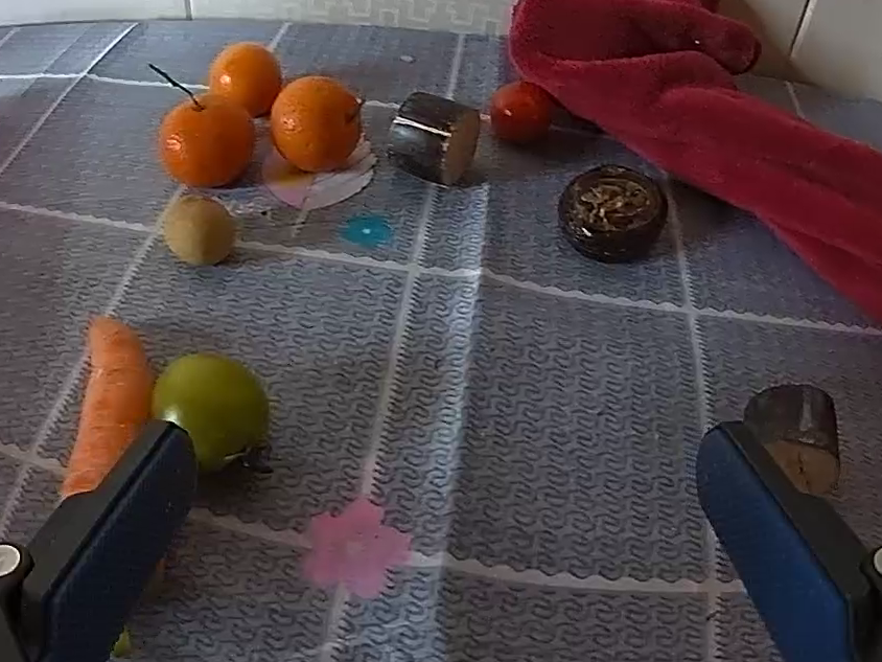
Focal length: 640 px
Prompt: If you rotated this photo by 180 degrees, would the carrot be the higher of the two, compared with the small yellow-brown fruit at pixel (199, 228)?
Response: yes

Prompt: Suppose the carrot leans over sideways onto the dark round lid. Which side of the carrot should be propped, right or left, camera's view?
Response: right

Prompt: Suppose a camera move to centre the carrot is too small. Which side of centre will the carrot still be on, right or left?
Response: left

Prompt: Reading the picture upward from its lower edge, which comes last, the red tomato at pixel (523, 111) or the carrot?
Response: the red tomato

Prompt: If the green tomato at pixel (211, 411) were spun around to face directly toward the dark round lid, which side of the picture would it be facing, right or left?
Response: right

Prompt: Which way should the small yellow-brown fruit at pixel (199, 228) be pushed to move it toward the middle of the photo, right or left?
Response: right

